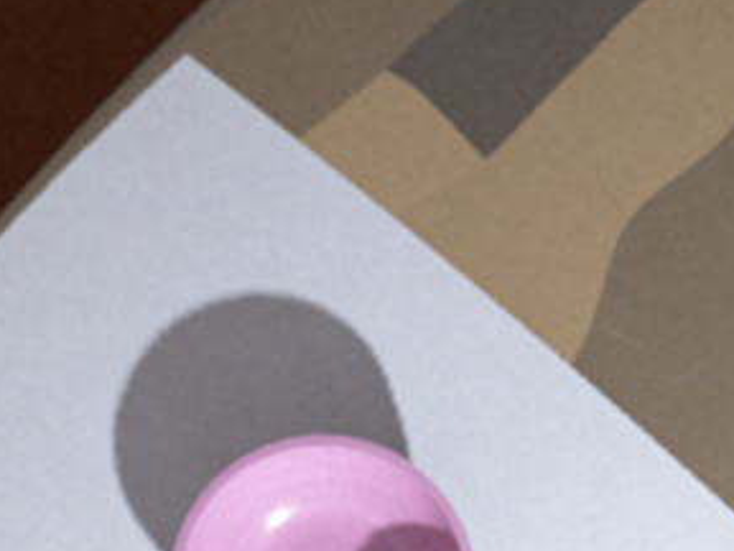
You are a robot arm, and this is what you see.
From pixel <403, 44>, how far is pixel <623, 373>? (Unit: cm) Approximately 14 centimetres.
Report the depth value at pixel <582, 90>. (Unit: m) The camera is 0.30 metres from pixel <582, 90>.
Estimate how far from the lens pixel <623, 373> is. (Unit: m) That's 0.27 metres.
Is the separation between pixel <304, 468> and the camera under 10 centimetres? Nope
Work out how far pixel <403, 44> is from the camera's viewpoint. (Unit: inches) The depth is 12 inches.
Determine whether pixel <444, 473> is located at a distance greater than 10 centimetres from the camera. Yep
